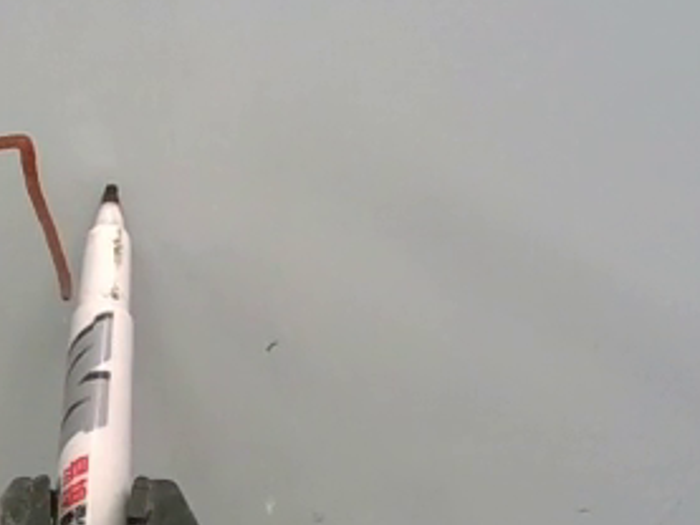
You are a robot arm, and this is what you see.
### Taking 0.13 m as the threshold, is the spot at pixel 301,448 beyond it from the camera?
Yep

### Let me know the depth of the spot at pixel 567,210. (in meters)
0.219 m

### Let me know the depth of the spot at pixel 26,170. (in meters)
0.190 m

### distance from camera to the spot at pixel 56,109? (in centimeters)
18.7 cm

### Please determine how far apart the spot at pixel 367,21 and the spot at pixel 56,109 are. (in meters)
0.055 m

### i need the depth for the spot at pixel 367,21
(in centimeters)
19.2 cm

